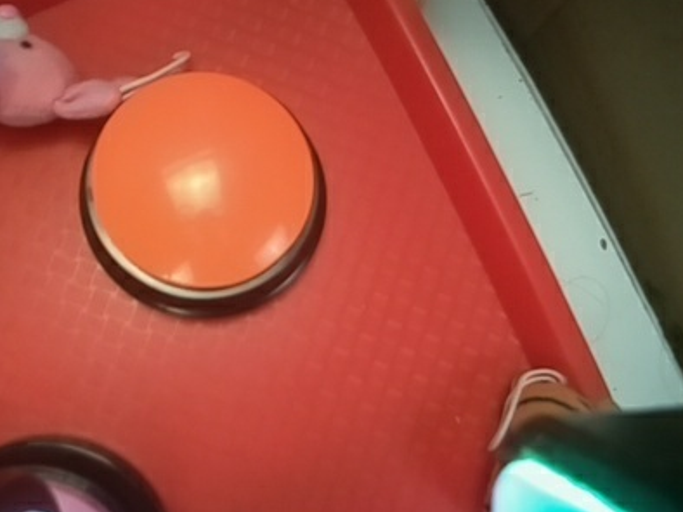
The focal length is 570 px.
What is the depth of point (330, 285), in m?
0.21
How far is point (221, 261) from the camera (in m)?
0.18
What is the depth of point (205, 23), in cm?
21.7
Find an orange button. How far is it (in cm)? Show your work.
Location: (201, 172)
Opposite edges: (85, 185), (319, 185)
Size in the image = 319 - 85 = 234 px
Actual size ≈ 7.3 cm
Depth = focal length * actual size / size in the image = 570 * 7.3 / 234 = 17.8 cm
